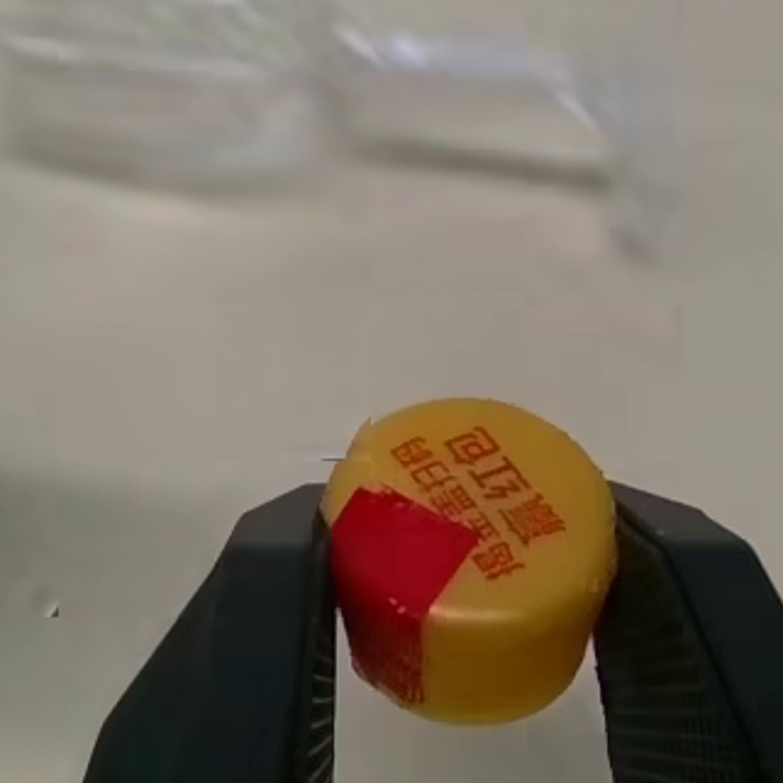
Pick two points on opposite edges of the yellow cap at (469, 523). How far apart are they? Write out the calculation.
Actual size: about 3.0 cm
Endpoints: (469, 401), (469, 720)
Size in pixels = 720 - 401 = 319 px
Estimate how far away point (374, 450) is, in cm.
9.2
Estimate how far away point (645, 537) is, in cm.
8.2
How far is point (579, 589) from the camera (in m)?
0.08
